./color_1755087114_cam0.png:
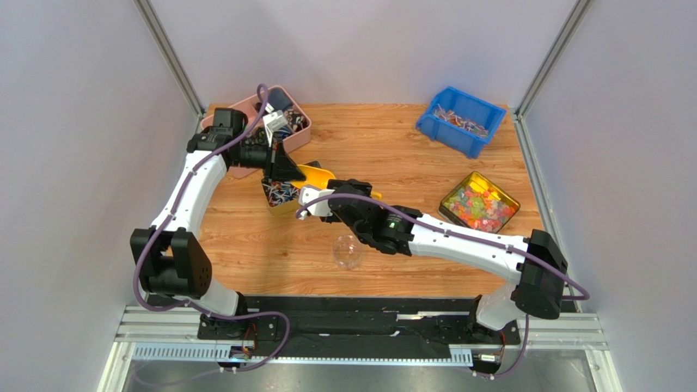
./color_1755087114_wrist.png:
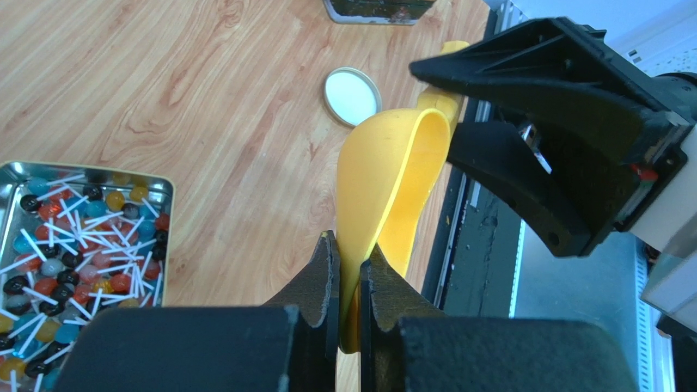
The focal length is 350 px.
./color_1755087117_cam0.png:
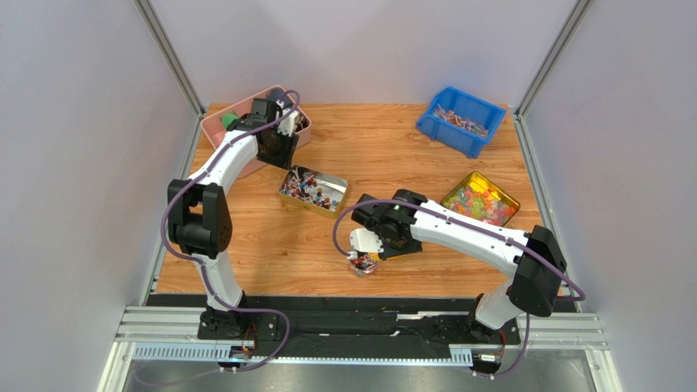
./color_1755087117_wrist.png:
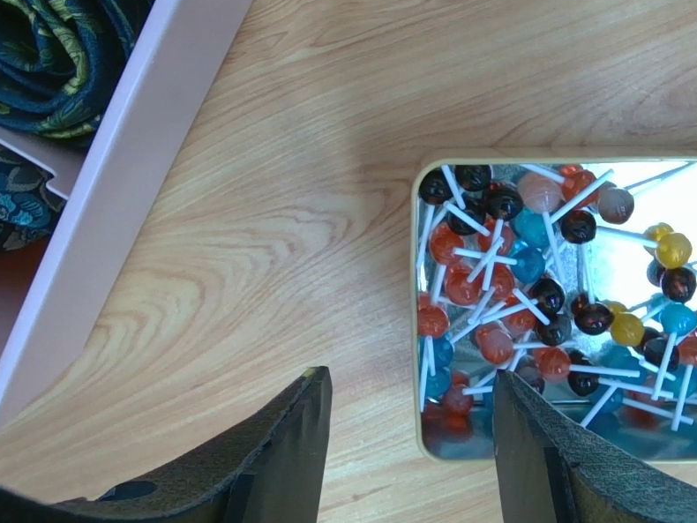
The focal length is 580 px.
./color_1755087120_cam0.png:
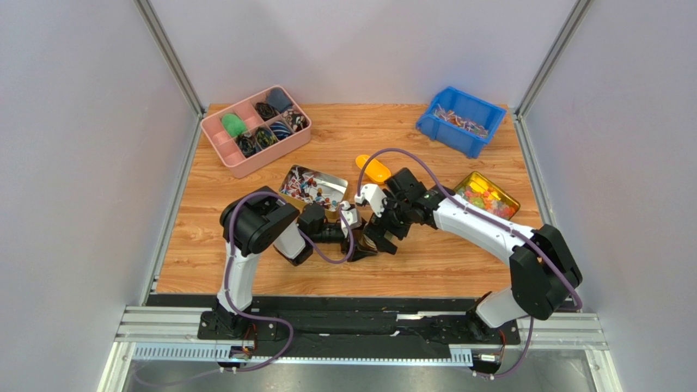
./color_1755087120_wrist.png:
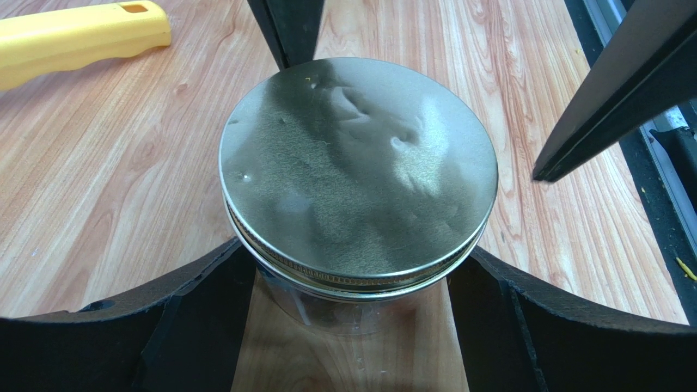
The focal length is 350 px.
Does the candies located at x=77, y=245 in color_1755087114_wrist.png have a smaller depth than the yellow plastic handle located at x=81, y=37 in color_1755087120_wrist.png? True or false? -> False
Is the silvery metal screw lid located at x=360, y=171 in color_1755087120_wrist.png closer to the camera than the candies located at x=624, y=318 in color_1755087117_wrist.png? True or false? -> True
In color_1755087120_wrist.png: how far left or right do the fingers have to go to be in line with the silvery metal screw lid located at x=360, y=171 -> 3 mm to the right
